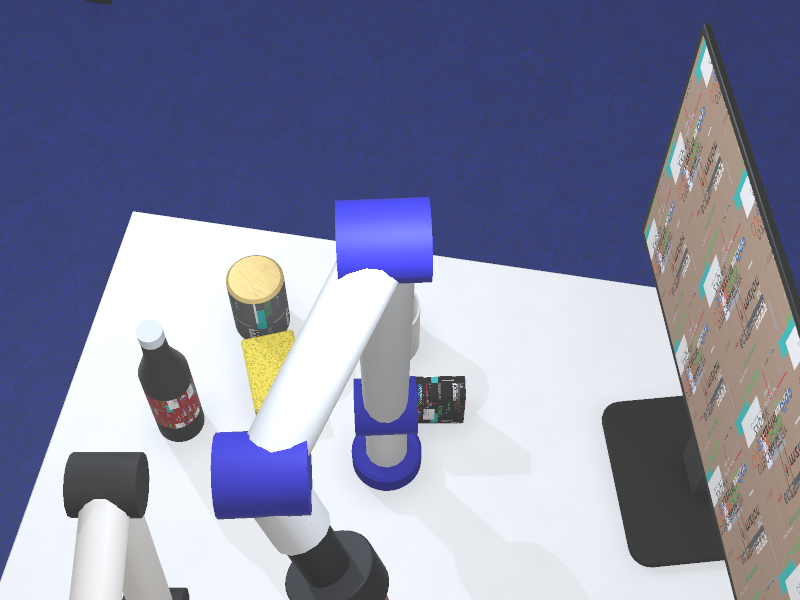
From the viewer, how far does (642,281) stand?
2.624 metres

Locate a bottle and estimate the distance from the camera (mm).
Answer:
(168, 385), 1411 mm

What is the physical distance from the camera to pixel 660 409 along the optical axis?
1.546m

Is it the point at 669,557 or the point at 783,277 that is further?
the point at 669,557

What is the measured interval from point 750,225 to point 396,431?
0.458m

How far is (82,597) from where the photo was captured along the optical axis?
0.982 metres

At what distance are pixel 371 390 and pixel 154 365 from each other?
29.0cm

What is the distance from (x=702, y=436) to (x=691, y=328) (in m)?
0.125

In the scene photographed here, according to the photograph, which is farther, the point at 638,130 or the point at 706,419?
the point at 638,130

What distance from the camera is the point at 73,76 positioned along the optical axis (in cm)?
293.6

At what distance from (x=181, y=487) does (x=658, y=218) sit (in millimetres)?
680

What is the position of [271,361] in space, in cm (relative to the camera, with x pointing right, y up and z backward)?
(-16.5, -7.9, -154.9)

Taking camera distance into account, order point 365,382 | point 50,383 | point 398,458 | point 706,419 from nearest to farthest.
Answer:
point 365,382, point 706,419, point 398,458, point 50,383

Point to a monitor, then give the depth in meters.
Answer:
(717, 360), 1.306 meters

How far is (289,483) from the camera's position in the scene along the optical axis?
896 millimetres

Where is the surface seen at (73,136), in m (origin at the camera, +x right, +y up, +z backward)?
(-0.769, 0.385, -2.838)

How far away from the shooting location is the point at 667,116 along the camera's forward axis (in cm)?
286.7

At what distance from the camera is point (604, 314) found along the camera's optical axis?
1.632 metres

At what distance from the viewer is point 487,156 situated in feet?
9.202
